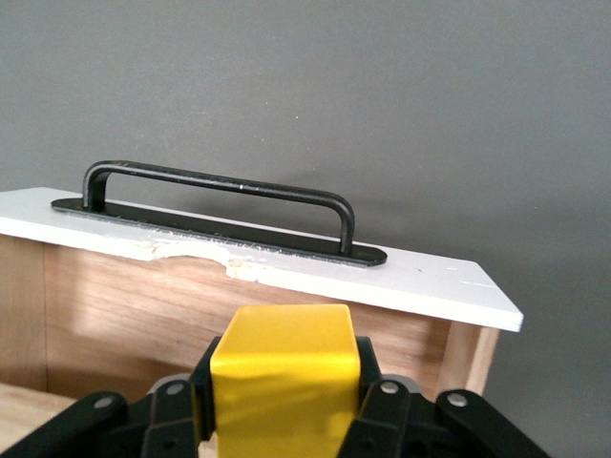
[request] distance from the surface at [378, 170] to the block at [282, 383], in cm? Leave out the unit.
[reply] 25.6
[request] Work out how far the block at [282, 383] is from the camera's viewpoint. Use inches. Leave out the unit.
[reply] 4.8
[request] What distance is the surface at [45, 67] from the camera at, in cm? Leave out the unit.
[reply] 36.2
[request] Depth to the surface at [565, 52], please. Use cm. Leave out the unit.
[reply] 30.1
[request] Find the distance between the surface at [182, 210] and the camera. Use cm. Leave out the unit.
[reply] 37.9
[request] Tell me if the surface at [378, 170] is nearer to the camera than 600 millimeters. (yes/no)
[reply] yes
